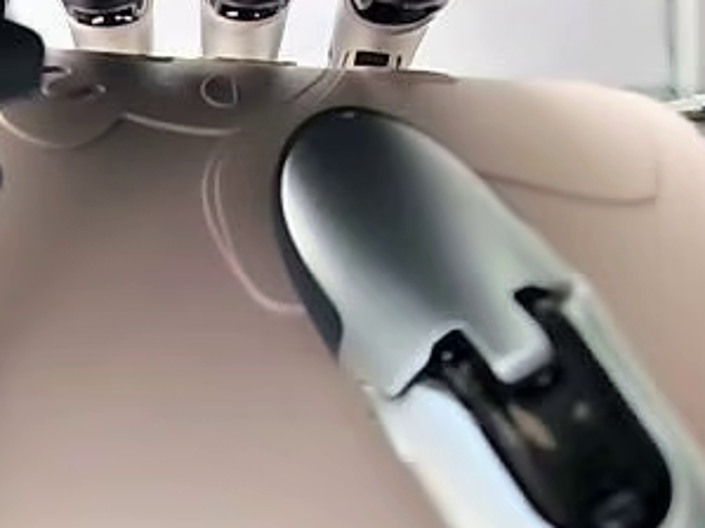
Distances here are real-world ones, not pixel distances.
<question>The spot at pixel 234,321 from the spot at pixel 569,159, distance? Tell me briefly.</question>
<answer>roughly 5.1cm</answer>
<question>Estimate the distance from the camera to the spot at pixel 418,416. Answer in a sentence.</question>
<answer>Its depth is about 7.5cm.</answer>
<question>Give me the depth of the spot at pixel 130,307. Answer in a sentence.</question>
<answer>The depth is 9.1cm.</answer>
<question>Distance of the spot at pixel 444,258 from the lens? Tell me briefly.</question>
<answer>Looks like 7.6cm.</answer>
